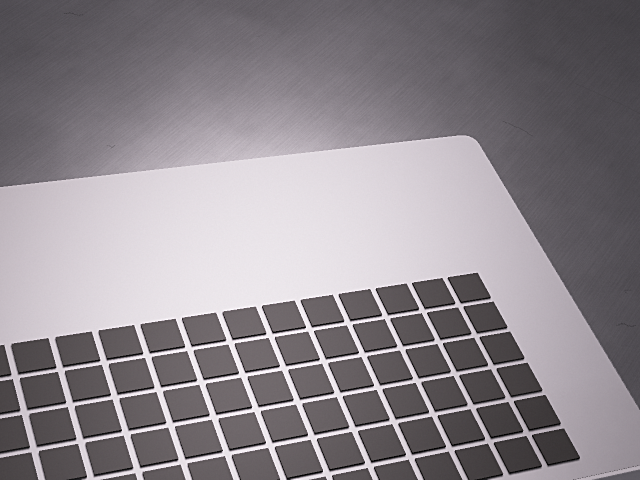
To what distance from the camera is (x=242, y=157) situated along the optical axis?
722 mm

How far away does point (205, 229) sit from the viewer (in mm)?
664

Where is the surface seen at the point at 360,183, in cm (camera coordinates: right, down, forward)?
(2.1, -2.9, 70.6)

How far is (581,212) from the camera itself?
73.8 centimetres

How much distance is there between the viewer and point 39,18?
30.42 inches

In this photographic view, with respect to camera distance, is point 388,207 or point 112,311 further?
point 388,207

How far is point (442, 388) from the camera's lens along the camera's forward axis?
61.9 centimetres

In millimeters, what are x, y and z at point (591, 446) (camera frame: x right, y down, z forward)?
(120, 91, 612)

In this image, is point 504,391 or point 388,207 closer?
point 504,391

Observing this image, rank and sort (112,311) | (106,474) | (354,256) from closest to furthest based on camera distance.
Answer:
(106,474) → (112,311) → (354,256)

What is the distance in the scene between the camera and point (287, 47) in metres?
0.793

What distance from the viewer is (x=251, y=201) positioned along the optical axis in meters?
0.683

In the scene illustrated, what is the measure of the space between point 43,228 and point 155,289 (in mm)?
62

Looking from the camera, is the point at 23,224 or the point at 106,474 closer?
the point at 106,474

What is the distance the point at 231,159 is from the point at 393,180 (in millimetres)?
85

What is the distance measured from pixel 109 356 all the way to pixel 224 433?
0.062 m

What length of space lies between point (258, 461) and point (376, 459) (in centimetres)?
5.1

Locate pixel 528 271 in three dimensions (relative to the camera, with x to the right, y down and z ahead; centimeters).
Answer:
(10.2, 1.5, 68.2)

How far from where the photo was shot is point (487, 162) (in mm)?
734

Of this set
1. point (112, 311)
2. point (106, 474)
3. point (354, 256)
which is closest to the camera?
point (106, 474)

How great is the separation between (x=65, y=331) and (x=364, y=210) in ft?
0.551

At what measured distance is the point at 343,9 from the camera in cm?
82.8

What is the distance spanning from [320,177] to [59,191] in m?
0.131
